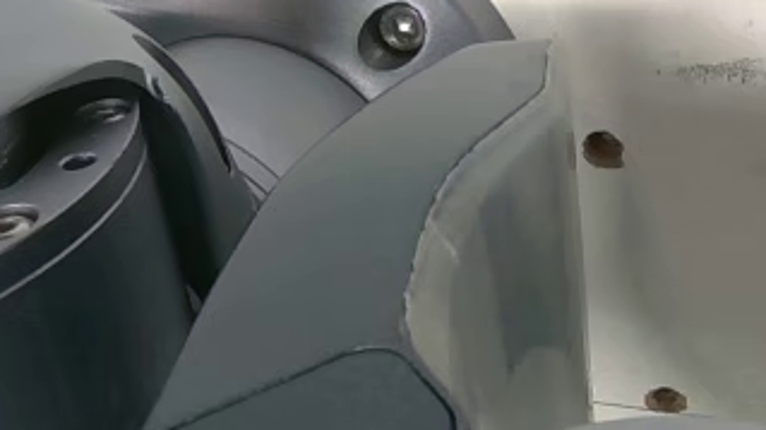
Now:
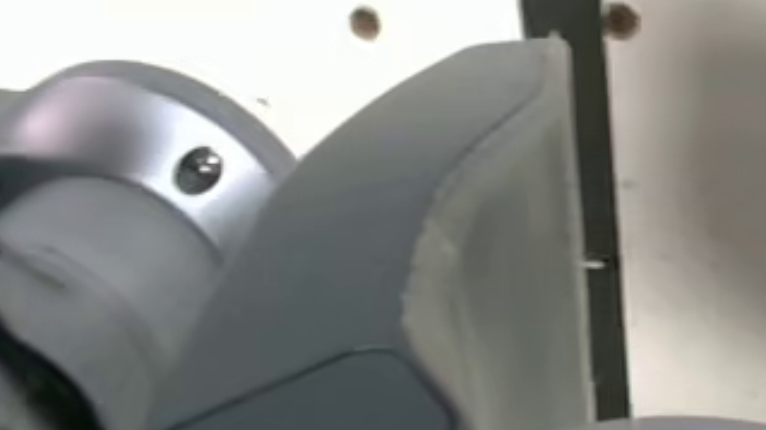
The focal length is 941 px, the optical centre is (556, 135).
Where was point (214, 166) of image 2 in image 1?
[413, 29]
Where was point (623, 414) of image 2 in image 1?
out of view
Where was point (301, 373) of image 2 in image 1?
on the gripper
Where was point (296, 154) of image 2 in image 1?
[517, 26]
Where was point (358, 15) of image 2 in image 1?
out of view
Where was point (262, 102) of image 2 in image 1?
out of view
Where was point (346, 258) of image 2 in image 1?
on the gripper
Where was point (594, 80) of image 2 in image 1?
out of view
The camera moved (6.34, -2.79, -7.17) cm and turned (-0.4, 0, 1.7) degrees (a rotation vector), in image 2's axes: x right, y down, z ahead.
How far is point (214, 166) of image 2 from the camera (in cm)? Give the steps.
In image 1: (413, 29)
Lens distortion: small
Corrected for the turn = (413, 29) rotated by (0.4, 0, -1.7) degrees = (410, 27)
Parallax in x = 410 - 214 = 196 px
Pixels from centre = 410 - 556 = -146 px
Depth = (focal length · move right - pixels from centre · move ahead) / parallax = (941 · 6.34 - (-146) · (-7.17)) / 196 = (5965.94 - 1046.82) / 196 = 4919.12 / 196 = 25.1 cm
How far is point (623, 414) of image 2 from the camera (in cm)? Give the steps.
In image 1: out of view, so can't triangulate
Depth by eye ≈ 28.4 cm
